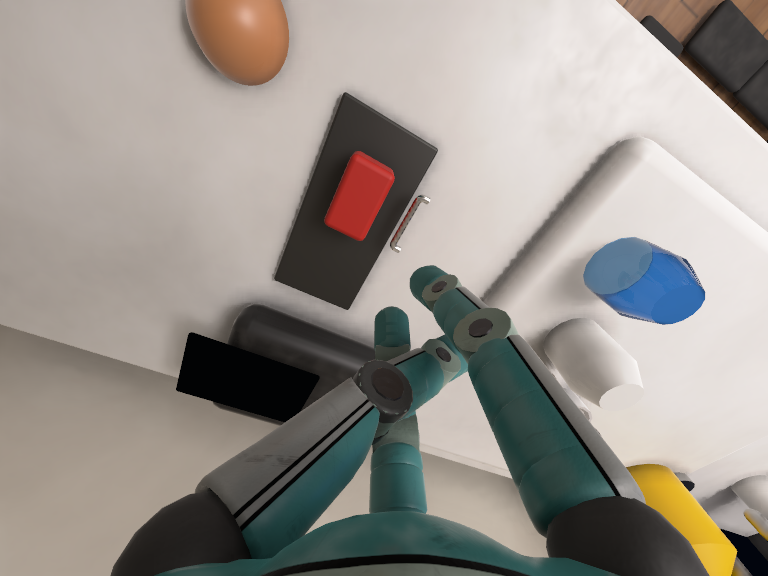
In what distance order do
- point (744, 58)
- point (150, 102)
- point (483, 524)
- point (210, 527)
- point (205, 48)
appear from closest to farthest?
point (210, 527)
point (205, 48)
point (150, 102)
point (483, 524)
point (744, 58)

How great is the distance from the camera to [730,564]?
599 mm

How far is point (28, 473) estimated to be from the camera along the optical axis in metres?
0.485

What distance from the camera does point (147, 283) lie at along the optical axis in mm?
496

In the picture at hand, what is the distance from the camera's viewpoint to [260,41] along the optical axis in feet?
1.001

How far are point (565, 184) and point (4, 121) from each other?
0.766 meters

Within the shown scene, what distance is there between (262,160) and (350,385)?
412 mm

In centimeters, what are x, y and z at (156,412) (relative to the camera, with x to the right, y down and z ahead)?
(-51.6, 28.3, 64.2)

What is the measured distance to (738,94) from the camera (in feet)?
3.569

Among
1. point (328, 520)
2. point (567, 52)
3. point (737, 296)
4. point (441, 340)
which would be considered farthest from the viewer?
point (328, 520)

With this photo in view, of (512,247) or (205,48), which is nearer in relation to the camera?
(205,48)

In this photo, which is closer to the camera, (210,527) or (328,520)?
(210,527)

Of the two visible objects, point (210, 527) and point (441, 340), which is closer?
point (210, 527)

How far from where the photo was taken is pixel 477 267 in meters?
0.483

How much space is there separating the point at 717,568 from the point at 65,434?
1.343m

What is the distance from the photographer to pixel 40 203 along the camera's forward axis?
42.4cm

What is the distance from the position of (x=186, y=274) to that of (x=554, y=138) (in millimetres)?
608

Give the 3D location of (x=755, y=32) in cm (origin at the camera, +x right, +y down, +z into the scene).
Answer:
(130.1, -89.5, 99.0)

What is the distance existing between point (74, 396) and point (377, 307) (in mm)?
671

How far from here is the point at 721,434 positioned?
0.668 metres

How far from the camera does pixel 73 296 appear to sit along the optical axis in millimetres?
509

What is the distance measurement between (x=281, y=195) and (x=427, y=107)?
0.236 m

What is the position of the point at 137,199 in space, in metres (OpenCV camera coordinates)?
(-0.368, -0.132, 0.422)
